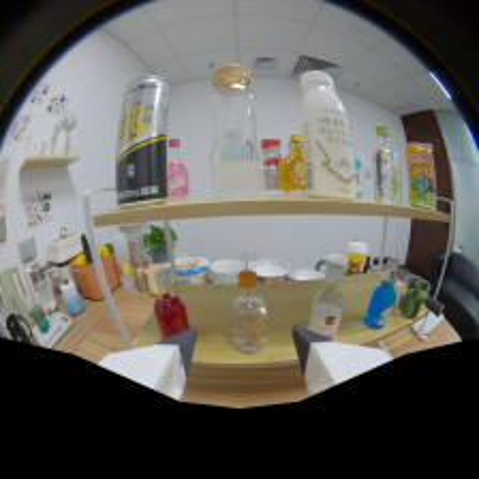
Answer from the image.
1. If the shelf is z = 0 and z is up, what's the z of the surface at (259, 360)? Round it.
0 cm
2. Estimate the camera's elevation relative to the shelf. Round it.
18 cm
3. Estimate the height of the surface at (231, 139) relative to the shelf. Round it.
22 cm
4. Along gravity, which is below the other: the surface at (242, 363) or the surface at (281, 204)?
The surface at (242, 363)
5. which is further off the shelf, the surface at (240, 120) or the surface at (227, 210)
The surface at (240, 120)
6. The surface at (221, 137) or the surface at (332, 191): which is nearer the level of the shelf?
The surface at (332, 191)
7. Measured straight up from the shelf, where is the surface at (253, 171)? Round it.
19 cm
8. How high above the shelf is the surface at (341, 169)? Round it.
20 cm
